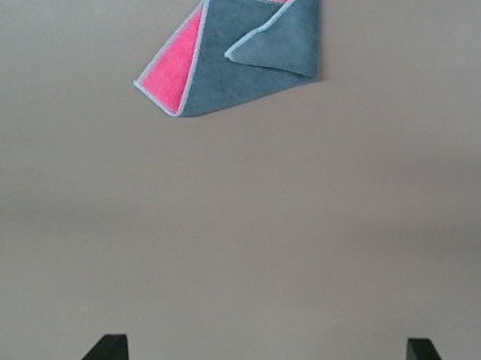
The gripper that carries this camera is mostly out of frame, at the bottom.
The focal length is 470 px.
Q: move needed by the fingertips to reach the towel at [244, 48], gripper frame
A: My fingers reach the towel once I move 5.4cm left, 16.1cm up and 40.7cm forward.
